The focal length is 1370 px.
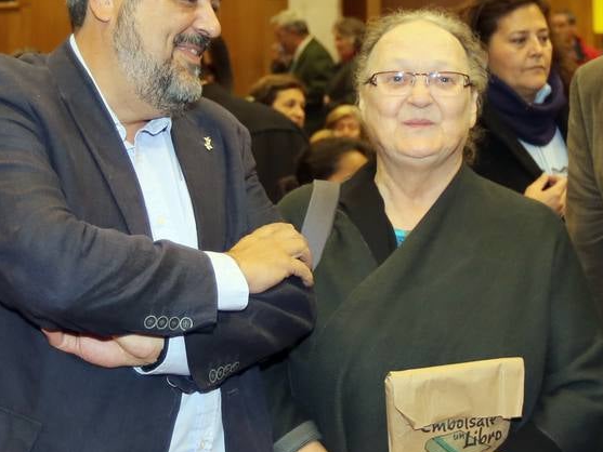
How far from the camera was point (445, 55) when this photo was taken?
6.60 feet

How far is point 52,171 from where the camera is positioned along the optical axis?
1.60 metres

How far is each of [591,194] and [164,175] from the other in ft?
2.32

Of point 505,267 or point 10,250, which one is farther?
point 505,267

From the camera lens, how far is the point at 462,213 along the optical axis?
2.00 metres

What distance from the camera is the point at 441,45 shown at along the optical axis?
79.6 inches

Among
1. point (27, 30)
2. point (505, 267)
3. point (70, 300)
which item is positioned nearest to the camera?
point (70, 300)

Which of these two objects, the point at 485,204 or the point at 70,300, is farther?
the point at 485,204

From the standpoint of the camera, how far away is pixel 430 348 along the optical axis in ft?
6.22

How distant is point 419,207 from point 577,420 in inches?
15.6

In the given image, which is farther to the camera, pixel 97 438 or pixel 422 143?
pixel 422 143

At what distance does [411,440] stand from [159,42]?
0.63m

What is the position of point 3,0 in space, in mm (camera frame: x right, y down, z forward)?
(-2266, -1719, 10626)

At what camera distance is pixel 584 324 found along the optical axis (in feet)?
6.41

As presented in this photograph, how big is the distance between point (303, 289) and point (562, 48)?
3.40m

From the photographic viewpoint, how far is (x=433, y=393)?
1858 millimetres

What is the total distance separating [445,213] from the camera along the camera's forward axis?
200cm

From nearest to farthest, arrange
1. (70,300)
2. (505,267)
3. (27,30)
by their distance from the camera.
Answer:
1. (70,300)
2. (505,267)
3. (27,30)

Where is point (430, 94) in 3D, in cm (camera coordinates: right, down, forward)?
(19, -19, 200)

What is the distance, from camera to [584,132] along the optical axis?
2.15 meters

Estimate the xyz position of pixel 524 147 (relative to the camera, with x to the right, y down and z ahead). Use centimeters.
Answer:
(52, -18, 322)

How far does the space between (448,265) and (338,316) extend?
173mm

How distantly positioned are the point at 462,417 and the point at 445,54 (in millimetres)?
533
